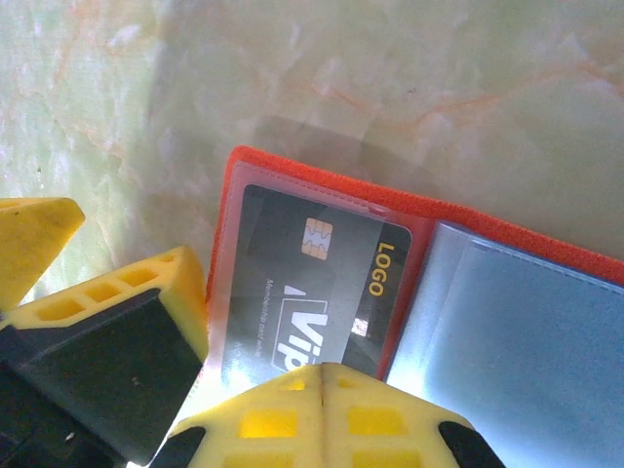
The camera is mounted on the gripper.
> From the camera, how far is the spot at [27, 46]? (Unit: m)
0.259 metres.
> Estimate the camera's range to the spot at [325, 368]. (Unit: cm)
8.7 centimetres.
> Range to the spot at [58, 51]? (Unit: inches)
9.1 inches.
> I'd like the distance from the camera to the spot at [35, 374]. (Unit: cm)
8.6 centimetres.
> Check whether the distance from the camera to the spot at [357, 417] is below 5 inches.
Yes.
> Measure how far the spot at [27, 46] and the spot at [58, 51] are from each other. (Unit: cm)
5.0 centimetres.
